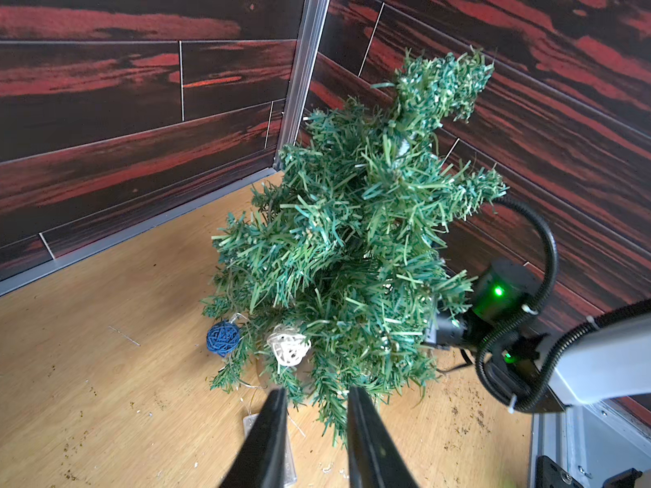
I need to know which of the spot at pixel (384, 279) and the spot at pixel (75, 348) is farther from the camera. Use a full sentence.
Of the spot at pixel (384, 279) and the spot at pixel (75, 348), the one farther from the camera is the spot at pixel (75, 348).
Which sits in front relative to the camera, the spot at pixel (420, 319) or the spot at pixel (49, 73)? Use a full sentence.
Looking at the spot at pixel (420, 319) and the spot at pixel (49, 73), what sits nearer the lens is the spot at pixel (420, 319).
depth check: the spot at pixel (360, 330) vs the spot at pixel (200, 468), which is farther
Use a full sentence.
Seen from the camera, of the spot at pixel (360, 330) and the spot at pixel (200, 468) the further one is the spot at pixel (200, 468).
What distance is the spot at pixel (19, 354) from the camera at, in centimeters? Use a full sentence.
The scene depth at the spot at pixel (19, 354) is 30.8 centimeters.
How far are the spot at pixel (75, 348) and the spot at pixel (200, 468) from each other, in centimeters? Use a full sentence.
The actual distance between the spot at pixel (75, 348) and the spot at pixel (200, 468) is close to 21.0 centimeters.
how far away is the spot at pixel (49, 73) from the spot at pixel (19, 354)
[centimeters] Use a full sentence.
Measured in 3D, the distance from the spot at pixel (19, 354) to the spot at pixel (49, 73) is 30.1 centimeters.
